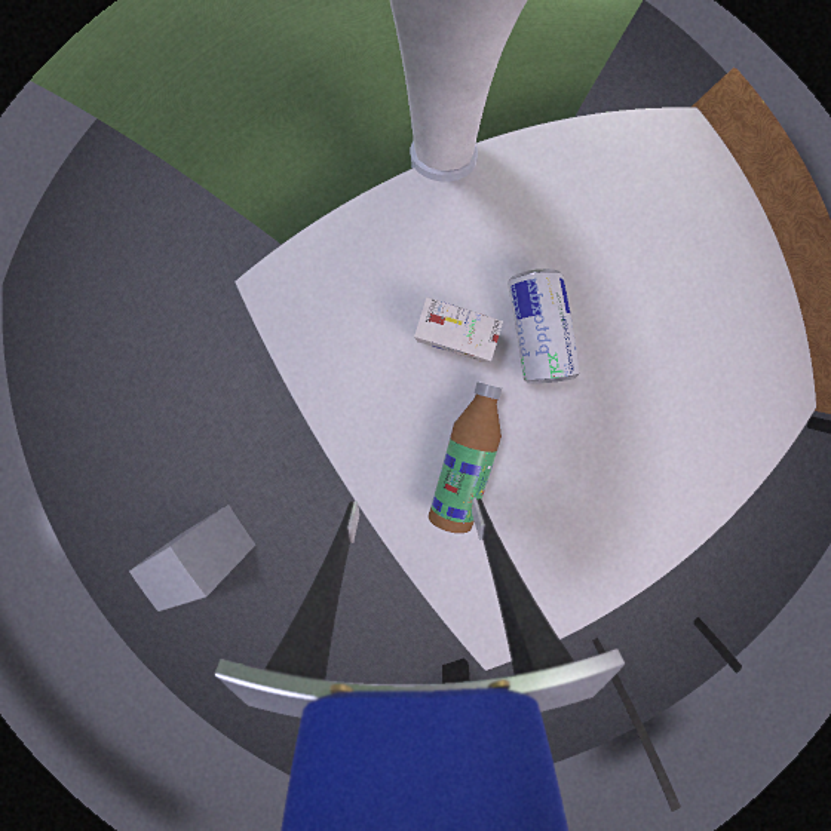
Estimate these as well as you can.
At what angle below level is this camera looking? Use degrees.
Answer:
81
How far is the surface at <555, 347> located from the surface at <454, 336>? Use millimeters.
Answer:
107
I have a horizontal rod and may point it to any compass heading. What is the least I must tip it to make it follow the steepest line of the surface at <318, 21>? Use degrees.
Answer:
90
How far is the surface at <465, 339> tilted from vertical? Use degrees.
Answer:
90
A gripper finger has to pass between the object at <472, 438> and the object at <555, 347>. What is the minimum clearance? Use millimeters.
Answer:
27
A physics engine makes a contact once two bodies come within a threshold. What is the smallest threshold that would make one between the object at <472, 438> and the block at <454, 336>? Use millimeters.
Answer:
24
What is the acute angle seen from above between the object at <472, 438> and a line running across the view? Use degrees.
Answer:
76
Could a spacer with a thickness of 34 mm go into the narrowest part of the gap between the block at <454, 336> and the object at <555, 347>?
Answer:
Nope
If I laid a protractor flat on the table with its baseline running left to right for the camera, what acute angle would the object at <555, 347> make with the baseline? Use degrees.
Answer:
81
